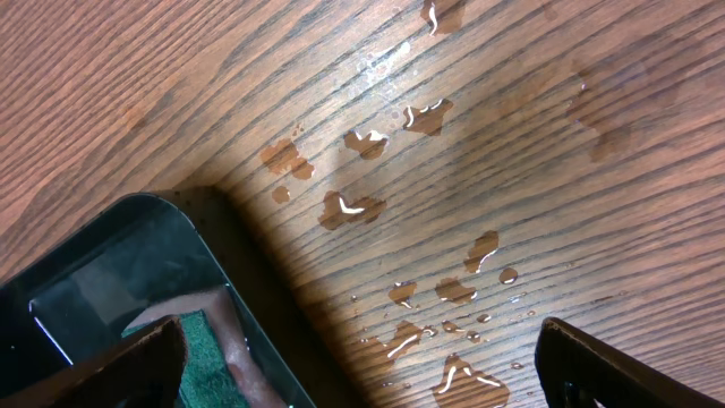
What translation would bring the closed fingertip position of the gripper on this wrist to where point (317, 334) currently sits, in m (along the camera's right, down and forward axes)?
(-0.023, 0.039, 0.110)

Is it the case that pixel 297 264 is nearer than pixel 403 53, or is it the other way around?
pixel 403 53

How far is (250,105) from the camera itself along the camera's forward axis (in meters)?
0.18

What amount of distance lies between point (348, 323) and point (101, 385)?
0.14 metres

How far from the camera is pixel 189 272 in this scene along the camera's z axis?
0.21m

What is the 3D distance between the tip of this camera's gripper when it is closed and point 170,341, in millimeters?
46

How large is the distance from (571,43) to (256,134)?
0.14 meters

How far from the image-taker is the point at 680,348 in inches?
6.69

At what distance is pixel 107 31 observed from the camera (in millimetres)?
181

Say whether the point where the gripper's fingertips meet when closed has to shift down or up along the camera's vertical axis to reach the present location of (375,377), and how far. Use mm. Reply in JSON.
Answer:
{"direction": "down", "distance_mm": 64}

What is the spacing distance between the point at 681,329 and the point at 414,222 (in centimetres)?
13.1

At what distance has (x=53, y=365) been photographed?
23.8 centimetres

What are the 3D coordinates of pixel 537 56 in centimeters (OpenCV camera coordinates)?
(7.3, -6.0, 14.8)

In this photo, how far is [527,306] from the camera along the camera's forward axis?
0.18 m

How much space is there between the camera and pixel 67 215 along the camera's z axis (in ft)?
0.71

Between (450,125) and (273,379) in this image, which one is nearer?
(450,125)

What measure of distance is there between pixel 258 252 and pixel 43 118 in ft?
0.47

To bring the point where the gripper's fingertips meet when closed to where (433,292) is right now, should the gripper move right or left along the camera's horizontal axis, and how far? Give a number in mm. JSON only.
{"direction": "right", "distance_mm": 38}

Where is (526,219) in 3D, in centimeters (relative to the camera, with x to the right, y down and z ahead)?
(7.6, 0.8, 16.7)

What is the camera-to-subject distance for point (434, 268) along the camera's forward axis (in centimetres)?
18.2

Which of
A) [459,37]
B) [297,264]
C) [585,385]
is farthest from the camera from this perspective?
[297,264]

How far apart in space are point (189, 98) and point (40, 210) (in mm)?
128

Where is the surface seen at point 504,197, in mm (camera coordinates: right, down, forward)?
(66, -2, 166)

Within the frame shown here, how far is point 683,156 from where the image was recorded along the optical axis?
0.15 metres

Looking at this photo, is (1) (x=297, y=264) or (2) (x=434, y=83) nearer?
(2) (x=434, y=83)

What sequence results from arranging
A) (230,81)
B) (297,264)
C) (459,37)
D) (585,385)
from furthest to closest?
1. (297,264)
2. (230,81)
3. (459,37)
4. (585,385)

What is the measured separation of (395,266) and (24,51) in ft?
0.74
